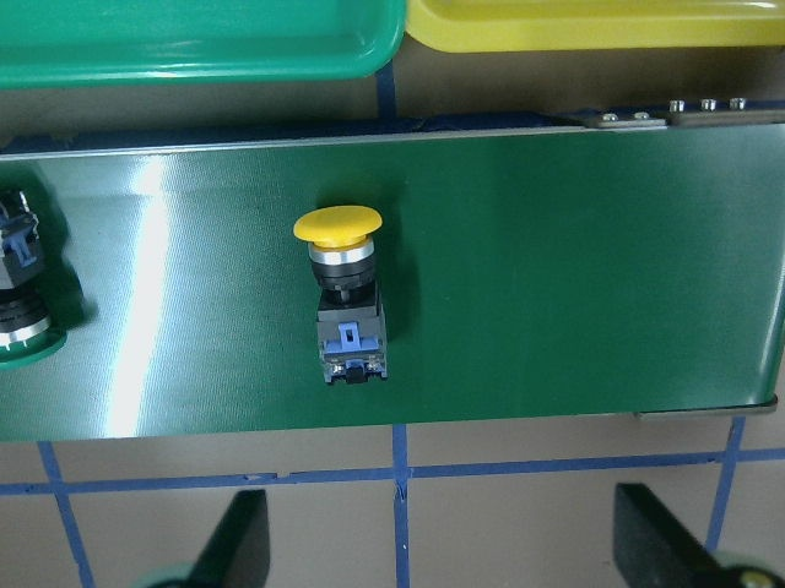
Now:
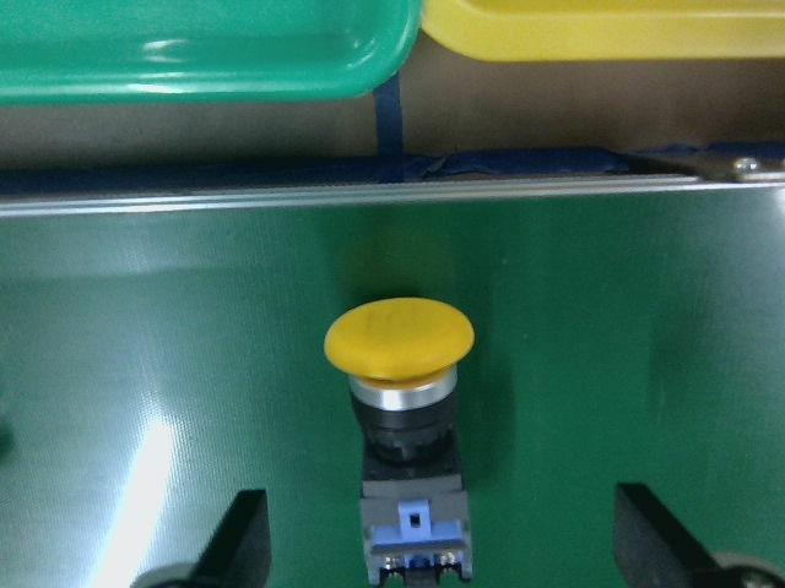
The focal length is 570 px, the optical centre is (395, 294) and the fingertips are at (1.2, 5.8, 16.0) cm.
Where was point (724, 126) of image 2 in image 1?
[619, 96]
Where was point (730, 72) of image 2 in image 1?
[621, 59]
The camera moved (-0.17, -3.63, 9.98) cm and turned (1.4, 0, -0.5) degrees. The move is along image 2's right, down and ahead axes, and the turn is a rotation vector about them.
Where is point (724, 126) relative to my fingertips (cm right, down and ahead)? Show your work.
In image 1: (619, 96)
Lens distortion: small
With the camera's turn undone = (619, 96) rotated by (-1.4, 0, 0.5) degrees = (619, 113)
Parallax in x = 619 - 724 = -105 px
Pixels from centre = 619 - 395 = 224 px
Depth = (focal length * move right - pixels from centre * move ahead) / parallax = (570 * (-0.17) - 224 * 9.98) / (-105) = (-96.9 - 2235.52) / (-105) = -2332.42 / (-105) = 22.2 cm
Right of the camera = (x - centre x) * depth / focal length = (724 - 395) * 22.2 / 570 = 12.8 cm
Down from the camera = (y - centre y) * depth / focal length = (126 - 294) * 22.2 / 570 = -6.5 cm
Offset = (right, down, depth) - fingertips = (12.8, -6.5, 22.2) - (1.2, 5.8, 16.0) = (11.6, -12.3, 6.2) cm
Is that point where the fingertips would close? no
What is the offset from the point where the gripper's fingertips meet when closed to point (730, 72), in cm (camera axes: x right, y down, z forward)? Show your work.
In image 1: (621, 59)
Lens distortion: small
With the camera's turn undone = (621, 59) rotated by (-1.4, 0, 0.5) degrees = (621, 77)
Parallax in x = 621 - 730 = -109 px
Pixels from centre = 621 - 395 = 226 px
Depth = (focal length * move right - pixels from centre * move ahead) / parallax = (570 * (-0.17) - 226 * 9.98) / (-109) = (-96.9 - 2255.48) / (-109) = -2352.38 / (-109) = 21.6 cm
Right of the camera = (x - centre x) * depth / focal length = (730 - 395) * 21.6 / 570 = 12.7 cm
Down from the camera = (y - centre y) * depth / focal length = (72 - 294) * 21.6 / 570 = -8.4 cm
Offset = (right, down, depth) - fingertips = (12.7, -8.4, 21.6) - (1.2, 5.8, 16.0) = (11.5, -14.2, 5.6) cm
Is that point where the fingertips would close? no
